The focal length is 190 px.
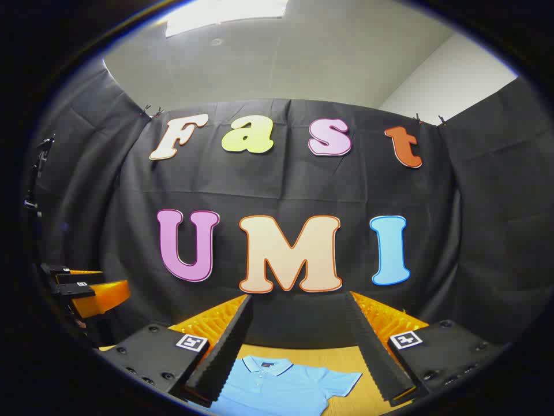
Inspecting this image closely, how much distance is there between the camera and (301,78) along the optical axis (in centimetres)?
178.2

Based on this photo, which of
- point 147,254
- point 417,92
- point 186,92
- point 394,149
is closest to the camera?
point 147,254

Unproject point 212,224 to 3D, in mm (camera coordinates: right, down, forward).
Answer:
(-238, 66, 639)

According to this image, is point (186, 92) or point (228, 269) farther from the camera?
point (186, 92)

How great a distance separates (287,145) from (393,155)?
0.507 metres

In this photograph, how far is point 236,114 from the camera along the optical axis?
31.49 inches

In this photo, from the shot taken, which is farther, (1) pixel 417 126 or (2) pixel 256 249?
(1) pixel 417 126

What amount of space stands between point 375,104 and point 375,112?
191.4 centimetres

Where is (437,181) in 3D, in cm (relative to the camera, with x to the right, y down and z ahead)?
(79.7, -16.1, 65.0)

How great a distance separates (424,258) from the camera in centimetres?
54.0

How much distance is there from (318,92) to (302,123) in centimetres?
187.5

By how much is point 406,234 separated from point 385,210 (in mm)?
145

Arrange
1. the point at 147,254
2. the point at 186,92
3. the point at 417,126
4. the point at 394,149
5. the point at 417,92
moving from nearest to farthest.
the point at 147,254 < the point at 394,149 < the point at 417,126 < the point at 417,92 < the point at 186,92

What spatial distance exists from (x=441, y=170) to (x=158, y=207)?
1.369 metres

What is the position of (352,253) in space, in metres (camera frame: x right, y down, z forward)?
(0.264, 0.184, 0.589)

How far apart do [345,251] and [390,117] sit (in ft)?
3.101

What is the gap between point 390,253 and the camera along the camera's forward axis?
56.8 cm

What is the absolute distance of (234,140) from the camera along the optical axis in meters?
0.750

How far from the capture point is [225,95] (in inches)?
80.47

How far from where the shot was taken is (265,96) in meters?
2.130

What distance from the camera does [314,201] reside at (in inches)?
26.17

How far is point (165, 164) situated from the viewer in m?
0.674

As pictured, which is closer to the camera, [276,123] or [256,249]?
[256,249]
